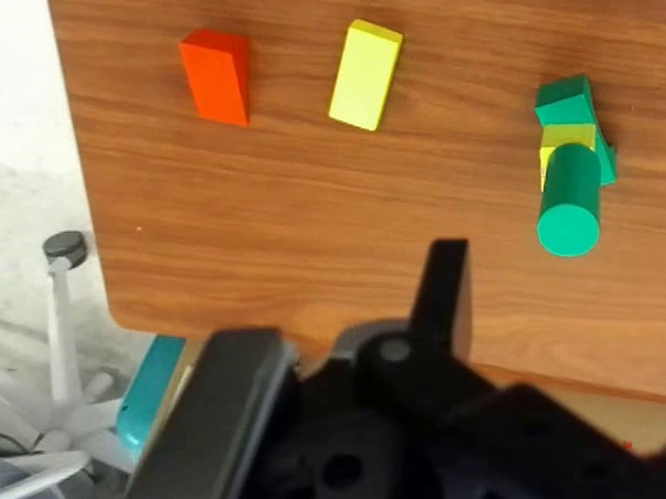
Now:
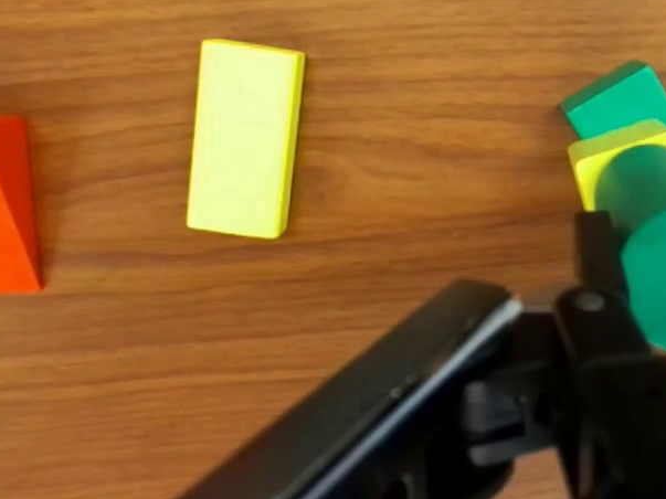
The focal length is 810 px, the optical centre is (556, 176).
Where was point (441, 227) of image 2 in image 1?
[465, 137]
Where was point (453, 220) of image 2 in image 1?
[472, 134]
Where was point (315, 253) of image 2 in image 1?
[393, 136]
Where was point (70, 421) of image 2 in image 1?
[254, 190]
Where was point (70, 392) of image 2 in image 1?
[256, 176]
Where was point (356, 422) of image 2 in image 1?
on the gripper
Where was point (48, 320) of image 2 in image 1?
[248, 140]
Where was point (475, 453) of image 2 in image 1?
on the gripper
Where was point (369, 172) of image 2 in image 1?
[430, 102]
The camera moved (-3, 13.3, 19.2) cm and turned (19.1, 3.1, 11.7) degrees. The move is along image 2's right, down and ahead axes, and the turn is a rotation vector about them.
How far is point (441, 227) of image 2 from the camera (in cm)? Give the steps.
Same point in image 1: (465, 137)
Lens distortion: small
With the camera's turn undone = (465, 137) rotated by (-19.1, -3.1, -11.7) degrees = (437, 438)
Disparity in y = 438 - 227 = 211 px
Pixels from centre = 438 - 176 = 262 px
Depth = (focal length * move down - pixels from centre * move ahead) / disparity = (810 * 13.3 - 262 * 19.2) / 211 = (10773 - 5030.4) / 211 = 5742.6 / 211 = 27.2 cm
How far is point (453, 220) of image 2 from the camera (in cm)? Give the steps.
Same point in image 1: (472, 134)
Lens distortion: small
With the camera's turn undone = (472, 134) rotated by (-19.1, -3.1, -11.7) degrees = (444, 433)
Disparity in y = 433 - 220 = 213 px
Pixels from centre = 433 - 176 = 257 px
Depth = (focal length * move down - pixels from centre * move ahead) / disparity = (810 * 13.3 - 257 * 19.2) / 213 = (10773 - 4934.4) / 213 = 5838.6 / 213 = 27.4 cm
